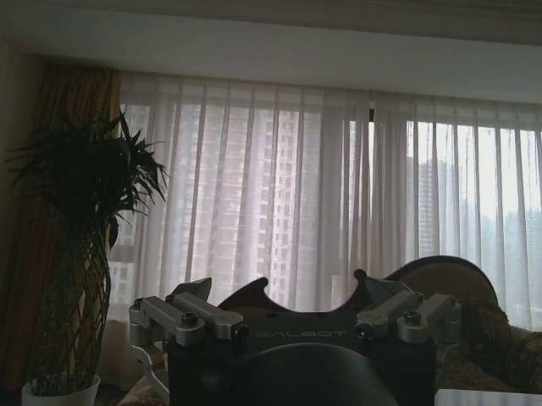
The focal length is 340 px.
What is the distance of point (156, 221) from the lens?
2.465 metres

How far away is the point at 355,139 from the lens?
2632 millimetres

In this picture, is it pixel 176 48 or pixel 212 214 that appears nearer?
pixel 176 48

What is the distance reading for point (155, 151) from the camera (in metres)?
2.502

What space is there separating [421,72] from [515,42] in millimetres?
511

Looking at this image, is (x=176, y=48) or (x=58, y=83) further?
(x=58, y=83)

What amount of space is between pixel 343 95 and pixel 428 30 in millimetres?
926

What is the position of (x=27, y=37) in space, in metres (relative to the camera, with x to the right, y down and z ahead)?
(-1.517, -1.047, 2.051)

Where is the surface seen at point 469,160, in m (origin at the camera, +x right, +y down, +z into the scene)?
(1.578, -0.375, 2.669)

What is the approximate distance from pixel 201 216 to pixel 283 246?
0.647 meters

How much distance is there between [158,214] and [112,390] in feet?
4.158

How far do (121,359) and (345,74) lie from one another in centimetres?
253.4

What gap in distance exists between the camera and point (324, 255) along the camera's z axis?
2487 millimetres

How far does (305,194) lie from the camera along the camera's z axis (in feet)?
8.334

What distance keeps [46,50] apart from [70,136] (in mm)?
999

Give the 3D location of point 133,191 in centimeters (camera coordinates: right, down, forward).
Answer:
(-81.9, -9.0, 195.6)

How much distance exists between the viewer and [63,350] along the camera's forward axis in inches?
76.90

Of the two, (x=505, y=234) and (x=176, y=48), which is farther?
(x=505, y=234)

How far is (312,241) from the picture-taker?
8.181ft

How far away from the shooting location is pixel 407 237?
8.403 ft

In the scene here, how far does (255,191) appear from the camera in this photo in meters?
2.518
